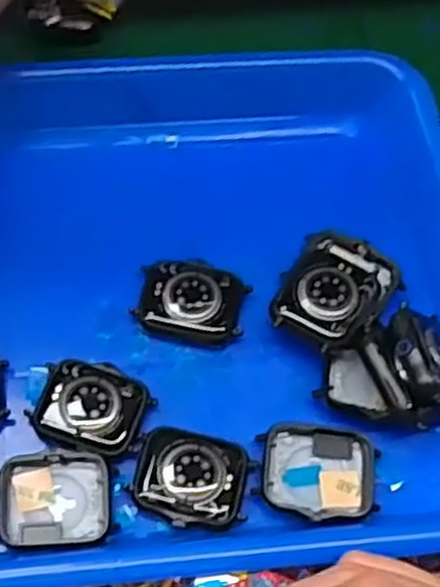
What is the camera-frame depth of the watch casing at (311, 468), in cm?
30.0
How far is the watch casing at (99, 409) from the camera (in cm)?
30.8
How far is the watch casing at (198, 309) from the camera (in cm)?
32.8
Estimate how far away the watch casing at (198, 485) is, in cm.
29.7
